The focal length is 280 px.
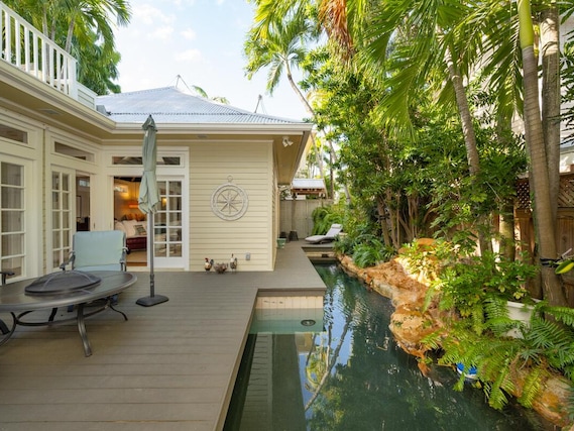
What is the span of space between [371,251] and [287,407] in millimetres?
5740

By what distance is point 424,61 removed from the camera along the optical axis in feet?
10.3

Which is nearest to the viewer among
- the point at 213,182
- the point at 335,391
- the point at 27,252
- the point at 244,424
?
the point at 244,424

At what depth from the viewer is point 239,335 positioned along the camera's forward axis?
287cm

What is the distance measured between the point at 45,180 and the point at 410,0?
5.52m

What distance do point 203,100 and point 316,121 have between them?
15.7 feet

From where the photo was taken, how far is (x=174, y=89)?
803 cm

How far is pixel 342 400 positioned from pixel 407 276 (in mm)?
3859

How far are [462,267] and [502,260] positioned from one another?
1.32ft

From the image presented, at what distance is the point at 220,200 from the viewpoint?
5759 millimetres

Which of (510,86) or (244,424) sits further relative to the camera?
(510,86)

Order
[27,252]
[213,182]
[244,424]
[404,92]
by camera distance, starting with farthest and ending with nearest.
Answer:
[213,182], [27,252], [404,92], [244,424]

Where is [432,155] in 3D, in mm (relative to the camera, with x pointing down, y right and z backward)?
(-884, 2149, -4264)

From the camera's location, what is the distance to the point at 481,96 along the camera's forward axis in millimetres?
4486

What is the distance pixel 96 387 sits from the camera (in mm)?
1985

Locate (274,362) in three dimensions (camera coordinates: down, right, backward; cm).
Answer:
(168, -14, -325)

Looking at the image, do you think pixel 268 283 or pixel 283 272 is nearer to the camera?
pixel 268 283

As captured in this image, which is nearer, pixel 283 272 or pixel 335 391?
pixel 335 391

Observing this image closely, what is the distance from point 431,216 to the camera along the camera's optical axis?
6.96 meters

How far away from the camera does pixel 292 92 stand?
44.3 ft

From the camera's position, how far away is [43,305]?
2202 mm

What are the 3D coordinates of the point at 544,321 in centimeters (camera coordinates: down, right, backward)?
(94, 228, -257)

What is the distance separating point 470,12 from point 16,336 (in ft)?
18.7
